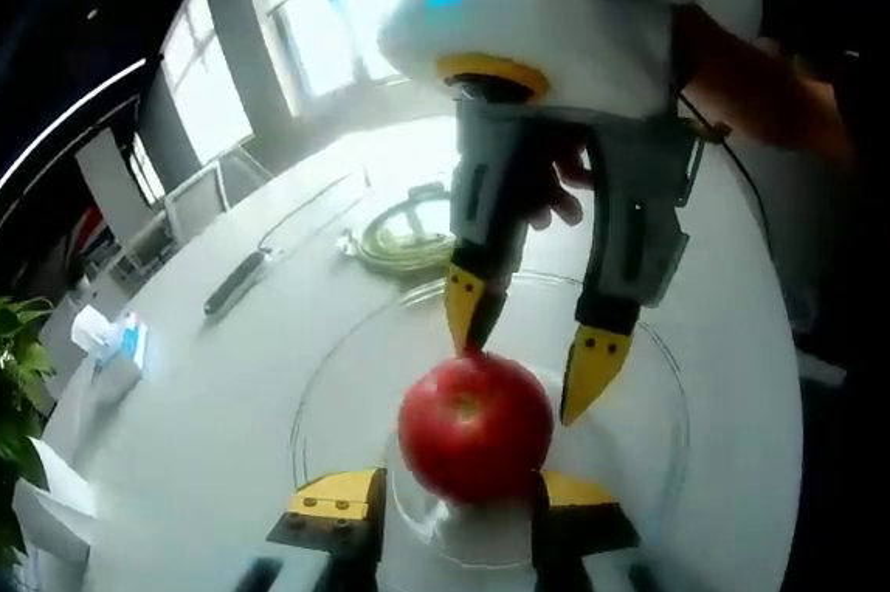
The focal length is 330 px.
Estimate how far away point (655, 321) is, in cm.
21.0
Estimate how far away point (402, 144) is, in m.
0.708
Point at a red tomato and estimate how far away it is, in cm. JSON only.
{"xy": [476, 425], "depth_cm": 12.1}
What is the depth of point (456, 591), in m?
0.127
